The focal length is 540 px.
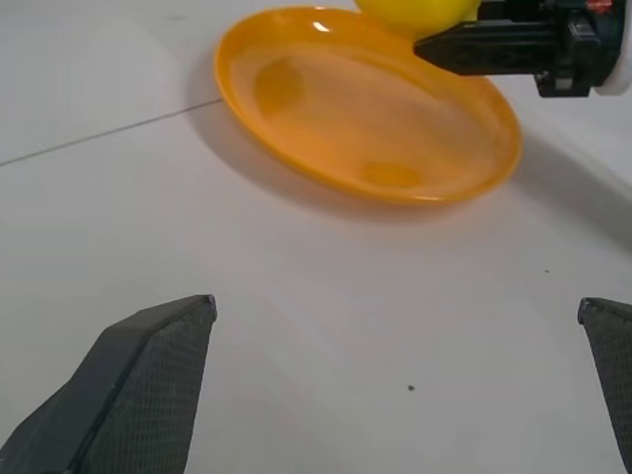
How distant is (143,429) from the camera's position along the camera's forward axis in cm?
7.0

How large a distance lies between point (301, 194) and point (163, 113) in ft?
0.302

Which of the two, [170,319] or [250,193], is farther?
[250,193]

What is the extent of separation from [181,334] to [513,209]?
0.275m

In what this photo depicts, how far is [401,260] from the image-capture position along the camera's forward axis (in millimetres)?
271

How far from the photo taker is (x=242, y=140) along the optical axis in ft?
1.012

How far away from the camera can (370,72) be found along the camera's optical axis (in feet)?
1.265

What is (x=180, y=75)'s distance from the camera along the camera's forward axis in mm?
338

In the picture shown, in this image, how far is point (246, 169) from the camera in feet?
0.961

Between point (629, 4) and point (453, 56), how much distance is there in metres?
0.088

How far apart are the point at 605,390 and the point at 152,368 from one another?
0.076 meters

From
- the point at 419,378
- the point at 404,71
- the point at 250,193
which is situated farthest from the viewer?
the point at 404,71

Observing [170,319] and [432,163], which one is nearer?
[170,319]

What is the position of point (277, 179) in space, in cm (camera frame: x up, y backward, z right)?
(3.0, -29.2, -2.0)

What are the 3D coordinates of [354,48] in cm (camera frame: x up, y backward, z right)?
(13.8, -40.0, 2.8)

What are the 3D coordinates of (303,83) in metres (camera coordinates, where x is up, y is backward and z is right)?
(0.099, -0.354, -0.007)

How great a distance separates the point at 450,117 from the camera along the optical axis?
0.370 m

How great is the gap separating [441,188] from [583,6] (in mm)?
115

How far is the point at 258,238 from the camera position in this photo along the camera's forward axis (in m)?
0.261

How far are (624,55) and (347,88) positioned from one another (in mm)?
167

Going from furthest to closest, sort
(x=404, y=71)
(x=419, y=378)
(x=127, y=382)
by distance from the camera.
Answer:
(x=404, y=71), (x=419, y=378), (x=127, y=382)

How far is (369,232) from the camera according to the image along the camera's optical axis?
0.915ft

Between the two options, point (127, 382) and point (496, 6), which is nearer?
point (127, 382)
